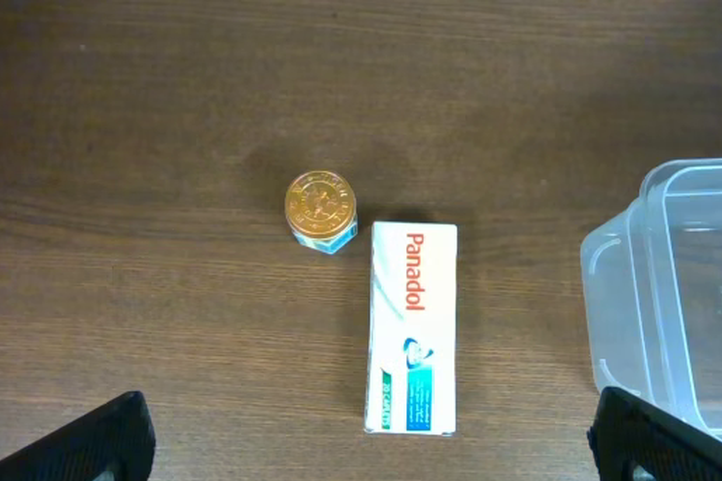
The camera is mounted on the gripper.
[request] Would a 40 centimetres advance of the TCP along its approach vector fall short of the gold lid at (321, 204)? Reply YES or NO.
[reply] NO.
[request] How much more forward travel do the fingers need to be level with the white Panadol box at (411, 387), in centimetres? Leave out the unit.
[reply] 12.4
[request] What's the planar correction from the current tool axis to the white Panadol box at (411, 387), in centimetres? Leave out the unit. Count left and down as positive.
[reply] [-1.9, 10.6]
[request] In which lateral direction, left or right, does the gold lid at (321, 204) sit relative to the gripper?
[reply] left
